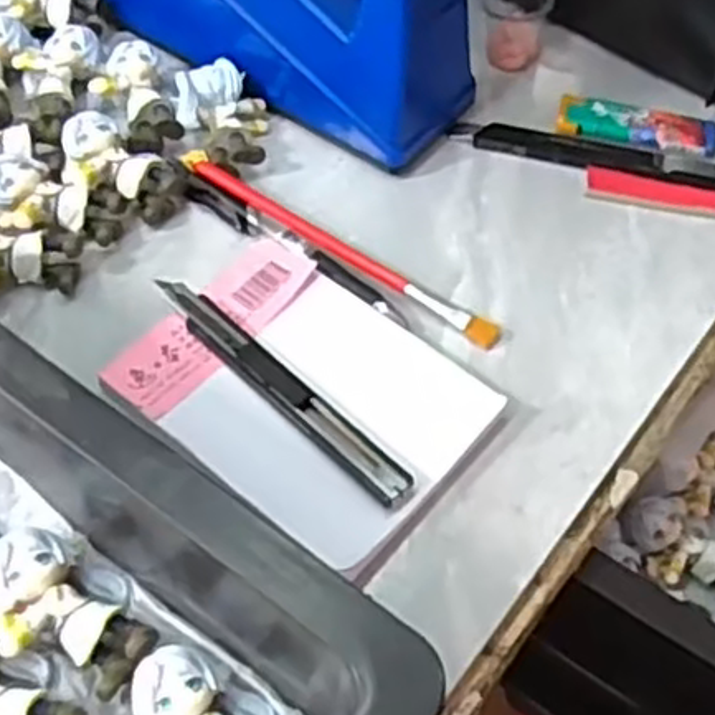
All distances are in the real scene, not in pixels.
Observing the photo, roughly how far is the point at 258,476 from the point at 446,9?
0.220 m

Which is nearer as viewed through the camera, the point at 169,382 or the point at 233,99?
the point at 169,382

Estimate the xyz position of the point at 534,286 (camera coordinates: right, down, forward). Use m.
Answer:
(0.079, -0.032, 0.439)

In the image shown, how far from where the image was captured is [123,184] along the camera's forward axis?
0.449 meters

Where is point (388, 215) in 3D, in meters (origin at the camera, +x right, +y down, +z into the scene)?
(0.015, -0.066, 0.460)

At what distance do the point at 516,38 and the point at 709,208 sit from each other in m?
0.136

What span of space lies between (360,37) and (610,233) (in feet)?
0.475

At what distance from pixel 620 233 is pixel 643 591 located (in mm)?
162

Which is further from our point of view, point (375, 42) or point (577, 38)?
point (577, 38)

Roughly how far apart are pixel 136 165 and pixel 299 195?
0.075 m

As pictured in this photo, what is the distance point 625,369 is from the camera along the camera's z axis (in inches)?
16.28

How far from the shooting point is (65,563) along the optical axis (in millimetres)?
336

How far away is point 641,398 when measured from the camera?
0.405 metres

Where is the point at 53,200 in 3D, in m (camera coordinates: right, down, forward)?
(-0.131, -0.068, 0.437)

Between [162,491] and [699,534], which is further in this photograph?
[699,534]

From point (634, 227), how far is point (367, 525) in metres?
0.200

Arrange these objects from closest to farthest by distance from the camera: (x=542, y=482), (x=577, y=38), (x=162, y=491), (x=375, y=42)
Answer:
(x=162, y=491)
(x=542, y=482)
(x=375, y=42)
(x=577, y=38)

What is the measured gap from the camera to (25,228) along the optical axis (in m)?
0.428

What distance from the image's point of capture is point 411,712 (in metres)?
0.250

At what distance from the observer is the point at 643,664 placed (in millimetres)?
453

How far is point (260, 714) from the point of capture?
324mm

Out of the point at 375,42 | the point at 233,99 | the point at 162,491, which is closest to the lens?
the point at 162,491

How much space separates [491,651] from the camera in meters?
0.356
